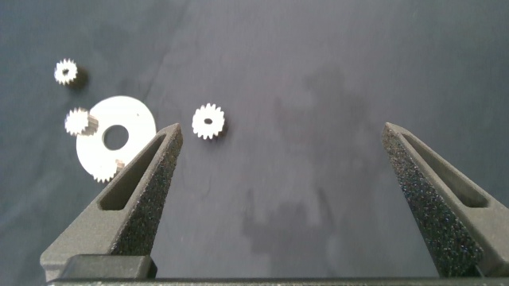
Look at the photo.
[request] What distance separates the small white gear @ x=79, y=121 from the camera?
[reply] 407 millimetres
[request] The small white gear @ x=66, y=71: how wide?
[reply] 40 millimetres
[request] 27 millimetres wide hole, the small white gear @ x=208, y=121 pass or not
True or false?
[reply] false
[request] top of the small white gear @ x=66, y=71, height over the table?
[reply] 28 millimetres
